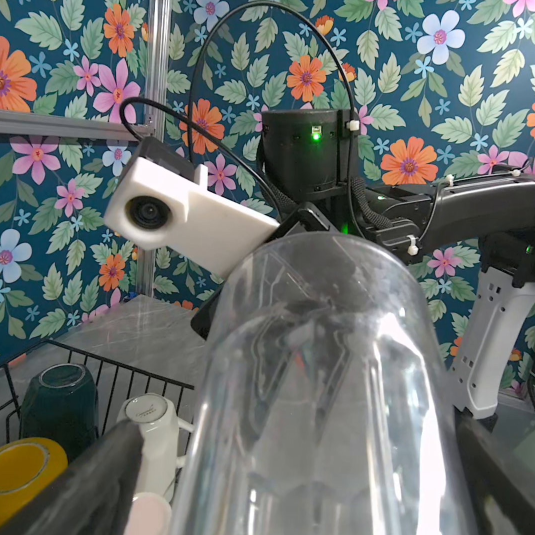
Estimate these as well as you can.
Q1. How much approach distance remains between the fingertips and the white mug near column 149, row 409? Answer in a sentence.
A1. The axial distance from the jaws to the white mug near column 149, row 409 is 21.0 cm.

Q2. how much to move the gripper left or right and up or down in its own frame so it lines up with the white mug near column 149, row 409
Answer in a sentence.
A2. Aligning the claw with the white mug near column 149, row 409 in the gripper's own frame takes 18.0 cm left and 25.2 cm down.

